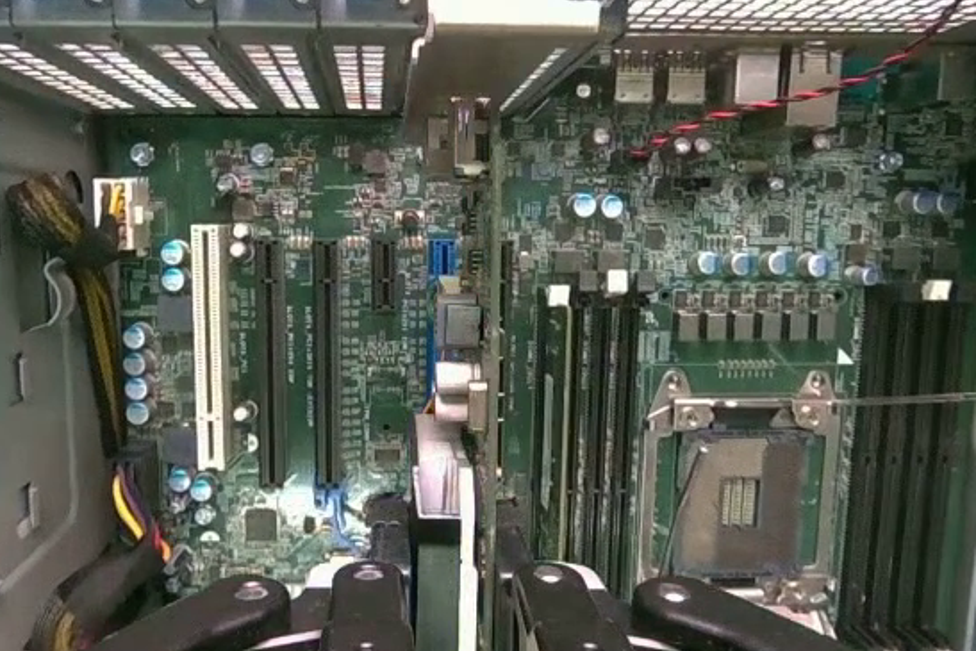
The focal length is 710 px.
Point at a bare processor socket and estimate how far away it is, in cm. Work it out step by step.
Position in the image: (744, 493)
Endpoints: (743, 577), (751, 436)
Size in pixels = sqrt((751 - 743)^2 + (577 - 436)^2) = 141 px
Actual size ≈ 5.6 cm
Distance = focal length * actual size / size in pixels = 710 * 5.6 / 141 = 28.2 cm
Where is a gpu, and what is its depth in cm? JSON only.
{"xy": [445, 466], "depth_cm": 13.8}
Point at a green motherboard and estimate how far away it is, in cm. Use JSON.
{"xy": [372, 218], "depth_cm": 25.2}
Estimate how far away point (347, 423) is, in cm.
25.9
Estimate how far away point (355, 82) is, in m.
0.195
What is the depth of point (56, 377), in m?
0.219
